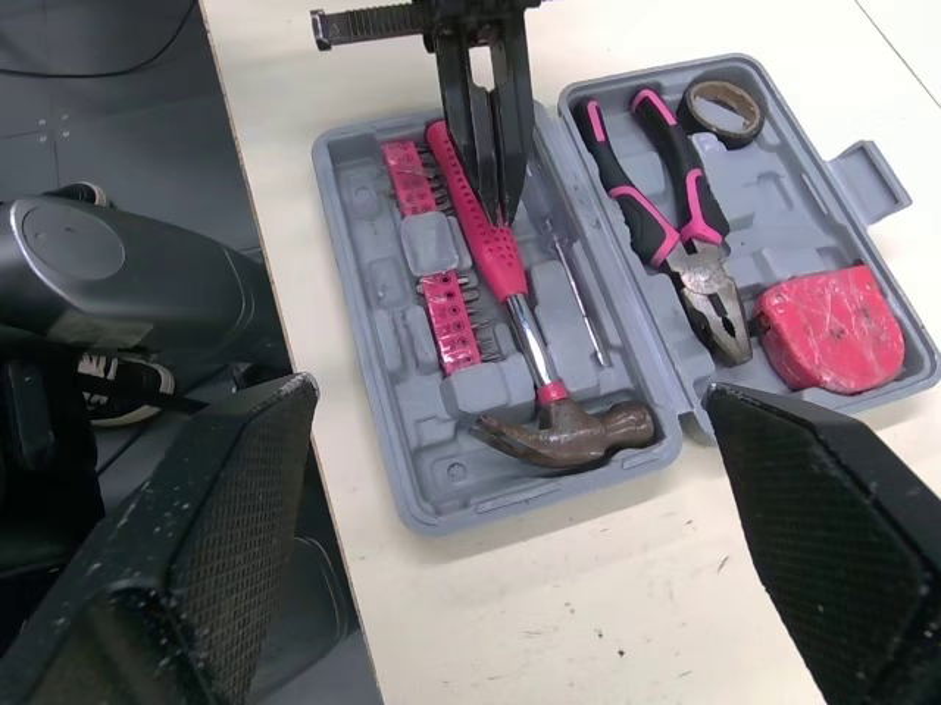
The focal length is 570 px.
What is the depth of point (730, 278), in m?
0.261
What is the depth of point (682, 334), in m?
0.250
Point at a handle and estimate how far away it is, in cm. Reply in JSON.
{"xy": [703, 221], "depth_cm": 26.6}
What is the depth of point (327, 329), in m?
0.263
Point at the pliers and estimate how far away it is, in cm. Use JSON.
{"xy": [687, 250], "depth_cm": 27.3}
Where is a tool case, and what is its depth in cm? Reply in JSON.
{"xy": [799, 209], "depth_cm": 29.0}
